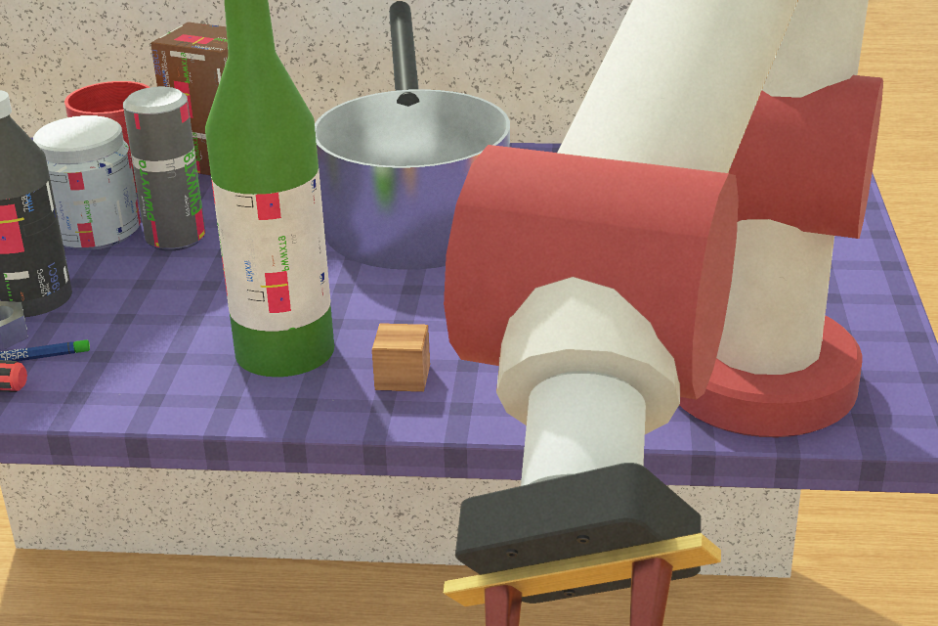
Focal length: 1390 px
Depth to the jar at 90,181, please. A rough figure will do. 1.18m
From where this photo was taken, how far away is the can at 165,167? A rough figure will do. 1.16m
Based on this photo, what's the distance between the jar at 90,181 and the can at 165,167? A rough figure will do. 0.07m
ok so the spot at pixel 312,83 and the cube at 401,357, which one is further away from the camera in this shot the spot at pixel 312,83
How far back is the spot at pixel 302,498 relative to the pot at 401,134, as seen by the camera? A rough figure will do. 0.58m
Does the camera see the spot at pixel 642,496 from a shorter distance than the spot at pixel 88,443? yes
What depth would a depth sensor at the camera report for the spot at pixel 466,6? A rough figure will do. 1.49m
Looking at this photo, what's the depth of the spot at pixel 663,160? A rough figure will do. 0.64m
